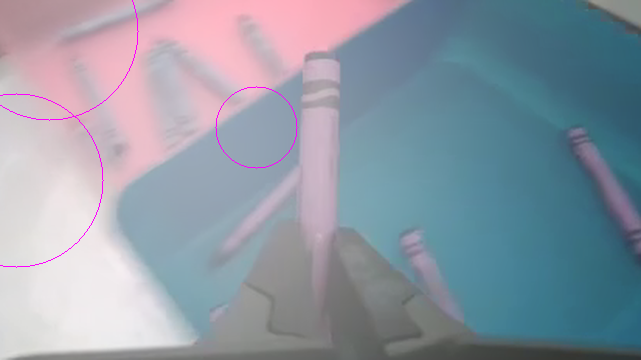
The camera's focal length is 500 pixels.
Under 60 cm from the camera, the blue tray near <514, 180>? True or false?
true
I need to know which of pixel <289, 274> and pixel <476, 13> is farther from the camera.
pixel <476, 13>
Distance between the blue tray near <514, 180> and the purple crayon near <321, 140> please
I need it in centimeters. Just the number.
21.6
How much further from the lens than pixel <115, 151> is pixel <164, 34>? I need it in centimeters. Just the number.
5.6
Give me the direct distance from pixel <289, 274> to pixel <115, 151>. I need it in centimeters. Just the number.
22.8
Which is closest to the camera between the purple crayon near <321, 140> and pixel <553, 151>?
purple crayon near <321, 140>
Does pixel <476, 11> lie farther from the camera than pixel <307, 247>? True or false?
true
